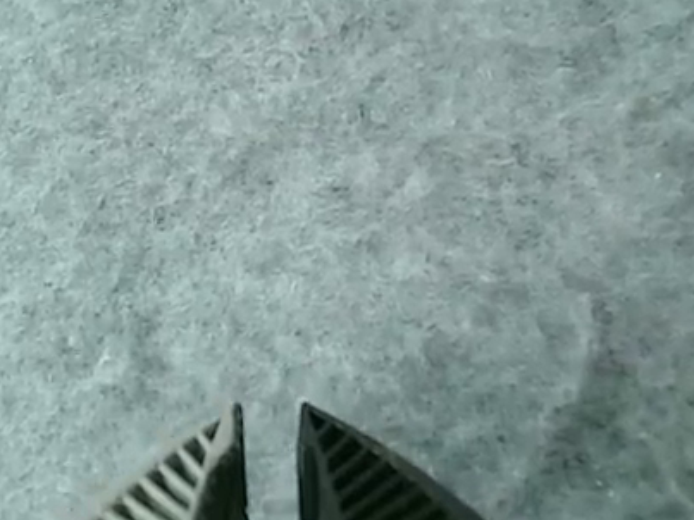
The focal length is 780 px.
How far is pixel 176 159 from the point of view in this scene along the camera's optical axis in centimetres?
19.1

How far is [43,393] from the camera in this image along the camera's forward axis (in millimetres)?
178

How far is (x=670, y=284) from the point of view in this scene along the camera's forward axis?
155 millimetres

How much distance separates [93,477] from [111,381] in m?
0.022

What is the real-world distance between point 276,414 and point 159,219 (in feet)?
0.187

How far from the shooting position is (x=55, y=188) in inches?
7.72

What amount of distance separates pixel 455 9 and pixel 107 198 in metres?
0.095

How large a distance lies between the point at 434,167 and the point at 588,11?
4.9cm

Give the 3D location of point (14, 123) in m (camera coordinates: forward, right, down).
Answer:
(0.205, -0.088, -0.036)

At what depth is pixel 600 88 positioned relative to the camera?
0.173 metres

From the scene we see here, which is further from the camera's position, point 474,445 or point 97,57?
point 97,57

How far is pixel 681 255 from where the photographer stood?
157mm

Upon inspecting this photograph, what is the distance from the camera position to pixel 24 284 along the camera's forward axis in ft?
0.619

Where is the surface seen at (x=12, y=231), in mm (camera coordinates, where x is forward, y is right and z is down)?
(195, -84, -7)

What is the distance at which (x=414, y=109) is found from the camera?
0.181 m

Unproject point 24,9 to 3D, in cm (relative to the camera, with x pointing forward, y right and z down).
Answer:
(21.7, -8.9, -6.9)

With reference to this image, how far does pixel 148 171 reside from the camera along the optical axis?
192mm

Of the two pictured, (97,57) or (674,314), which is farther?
(97,57)

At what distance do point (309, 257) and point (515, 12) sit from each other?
0.073m

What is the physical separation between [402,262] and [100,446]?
3.10 inches

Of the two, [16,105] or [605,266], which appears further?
[16,105]
